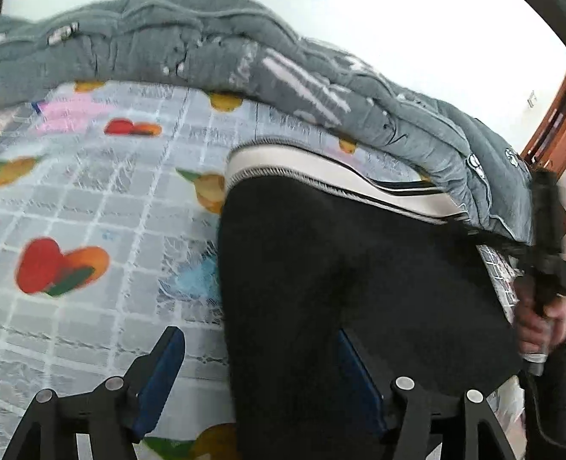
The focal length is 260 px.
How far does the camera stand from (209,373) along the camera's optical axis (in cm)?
12.6

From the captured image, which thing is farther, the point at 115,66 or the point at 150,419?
the point at 115,66

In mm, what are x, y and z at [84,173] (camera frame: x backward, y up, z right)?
(-197, 62, -188)

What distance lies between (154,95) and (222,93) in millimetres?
116

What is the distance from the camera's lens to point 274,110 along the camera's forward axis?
0.44 meters

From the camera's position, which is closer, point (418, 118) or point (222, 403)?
point (222, 403)

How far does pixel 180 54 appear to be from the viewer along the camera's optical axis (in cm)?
35.4

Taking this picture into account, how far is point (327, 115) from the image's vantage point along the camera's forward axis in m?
0.43

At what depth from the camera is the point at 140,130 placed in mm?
290

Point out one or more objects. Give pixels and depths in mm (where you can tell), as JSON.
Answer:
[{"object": "black pants", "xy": [348, 291]}, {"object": "rolled grey quilt", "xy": [220, 61], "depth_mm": 363}, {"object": "fruit-print bed sheet", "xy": [93, 223], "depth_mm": 164}, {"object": "white-and-black striped band", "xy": [331, 176]}]

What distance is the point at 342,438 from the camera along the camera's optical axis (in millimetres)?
94

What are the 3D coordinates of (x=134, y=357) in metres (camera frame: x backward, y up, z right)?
(-0.114, -0.068, -0.081)

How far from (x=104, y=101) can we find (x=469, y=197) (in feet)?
2.75

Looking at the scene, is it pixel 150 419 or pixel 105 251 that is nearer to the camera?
pixel 150 419

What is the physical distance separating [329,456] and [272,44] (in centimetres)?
52.1

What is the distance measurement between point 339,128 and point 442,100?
568mm

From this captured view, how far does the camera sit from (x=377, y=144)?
0.51m

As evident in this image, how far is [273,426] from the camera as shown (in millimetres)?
95
